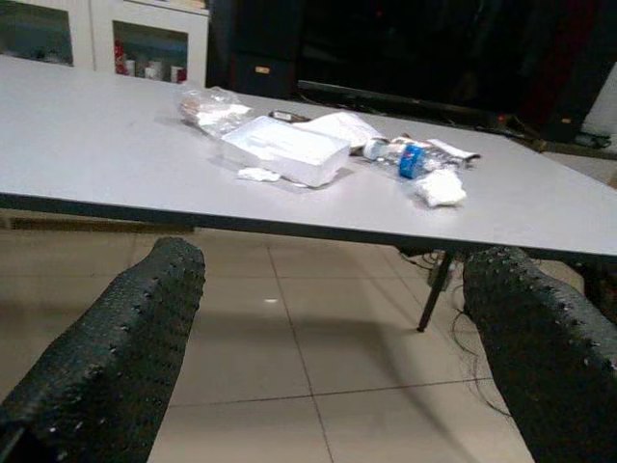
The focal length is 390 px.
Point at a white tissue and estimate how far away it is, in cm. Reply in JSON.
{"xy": [440, 188], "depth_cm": 50.1}
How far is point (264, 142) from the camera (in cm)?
51.1
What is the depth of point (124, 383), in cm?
6.0
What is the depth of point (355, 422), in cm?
96.5
